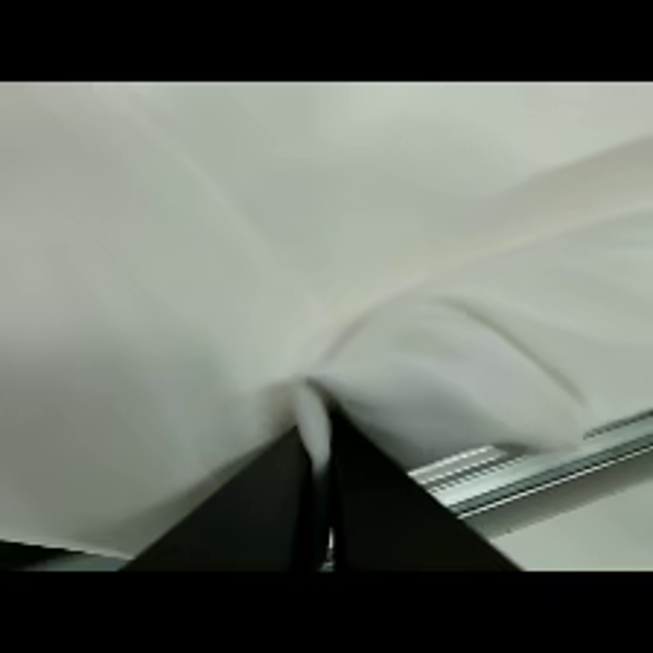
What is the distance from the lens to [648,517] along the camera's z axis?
0.800 ft

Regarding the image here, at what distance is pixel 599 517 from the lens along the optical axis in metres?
0.240

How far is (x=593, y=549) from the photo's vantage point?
0.806 feet

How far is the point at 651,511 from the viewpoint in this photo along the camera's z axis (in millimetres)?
243

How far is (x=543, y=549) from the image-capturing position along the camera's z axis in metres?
0.242
